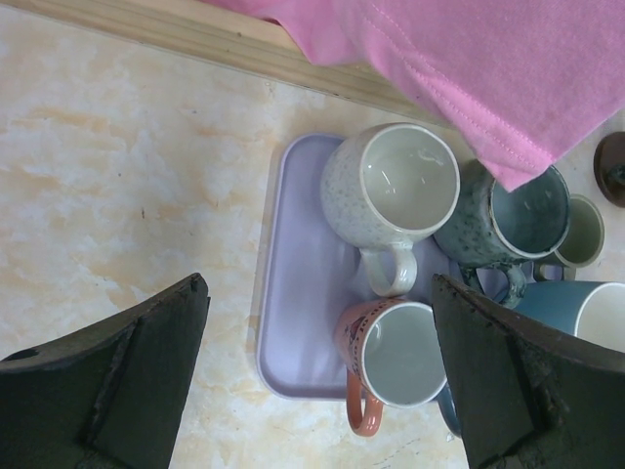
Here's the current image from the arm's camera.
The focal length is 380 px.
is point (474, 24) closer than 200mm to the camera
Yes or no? Yes
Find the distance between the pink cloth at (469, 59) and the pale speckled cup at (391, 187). 198mm
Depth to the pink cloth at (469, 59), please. 131mm
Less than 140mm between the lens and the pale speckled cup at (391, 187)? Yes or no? No
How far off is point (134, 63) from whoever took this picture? 299mm
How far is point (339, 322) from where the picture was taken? 309mm
